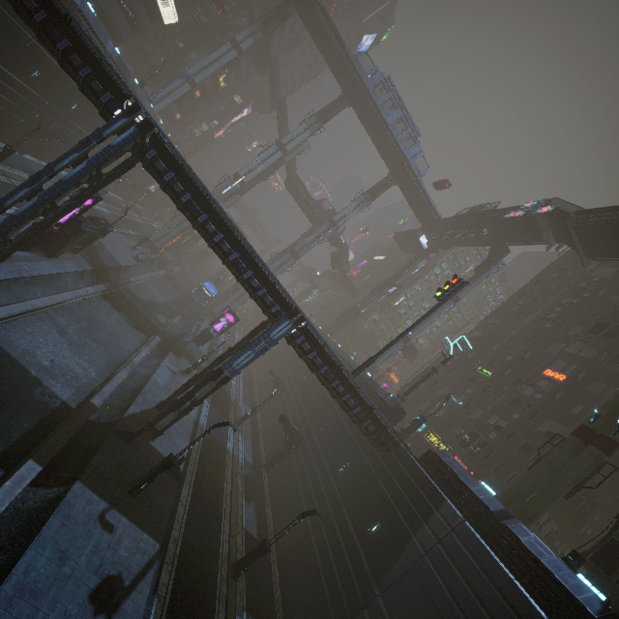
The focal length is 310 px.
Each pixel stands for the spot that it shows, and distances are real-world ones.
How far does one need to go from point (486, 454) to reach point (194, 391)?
27.3m

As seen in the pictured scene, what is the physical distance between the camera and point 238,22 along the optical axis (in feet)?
190

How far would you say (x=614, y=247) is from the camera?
28.1 m

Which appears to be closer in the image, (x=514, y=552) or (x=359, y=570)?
(x=514, y=552)

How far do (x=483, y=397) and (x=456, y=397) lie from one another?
2.84 metres

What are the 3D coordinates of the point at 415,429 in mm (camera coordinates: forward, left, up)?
(29844, -10212, -11611)

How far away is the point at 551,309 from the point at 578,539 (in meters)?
23.9

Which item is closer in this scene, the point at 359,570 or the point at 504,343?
the point at 359,570

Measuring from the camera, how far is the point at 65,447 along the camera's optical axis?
14.9 meters

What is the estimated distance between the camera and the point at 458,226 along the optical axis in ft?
163

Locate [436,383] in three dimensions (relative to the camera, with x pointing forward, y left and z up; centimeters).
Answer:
(4125, -1695, -986)

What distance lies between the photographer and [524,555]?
14.4 m

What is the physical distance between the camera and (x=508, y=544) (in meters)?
15.2

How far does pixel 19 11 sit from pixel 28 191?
27.3ft

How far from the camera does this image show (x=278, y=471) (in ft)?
97.3

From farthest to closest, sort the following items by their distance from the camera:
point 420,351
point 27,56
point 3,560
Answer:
point 420,351 > point 27,56 > point 3,560

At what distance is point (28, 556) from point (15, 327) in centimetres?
1259

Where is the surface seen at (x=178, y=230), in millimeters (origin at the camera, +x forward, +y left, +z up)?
(51062, 21622, 13005)

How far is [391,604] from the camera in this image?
15.7 m

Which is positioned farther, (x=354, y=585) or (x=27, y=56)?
(x=27, y=56)

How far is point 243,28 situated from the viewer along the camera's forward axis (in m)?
58.4

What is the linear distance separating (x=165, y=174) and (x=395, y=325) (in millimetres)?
65927

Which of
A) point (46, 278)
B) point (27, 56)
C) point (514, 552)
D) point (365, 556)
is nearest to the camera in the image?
point (514, 552)
